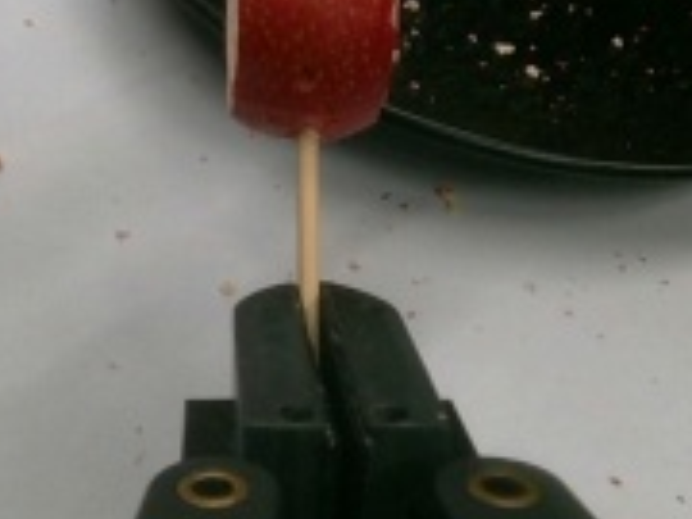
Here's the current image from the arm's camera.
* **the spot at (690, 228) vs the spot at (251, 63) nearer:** The spot at (251, 63).
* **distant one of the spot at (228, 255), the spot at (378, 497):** The spot at (228, 255).
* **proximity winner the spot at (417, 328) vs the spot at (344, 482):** The spot at (344, 482).
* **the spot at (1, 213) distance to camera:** 0.158 m.
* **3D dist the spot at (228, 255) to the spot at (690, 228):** 0.107 m.
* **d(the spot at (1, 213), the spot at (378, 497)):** 0.115 m.
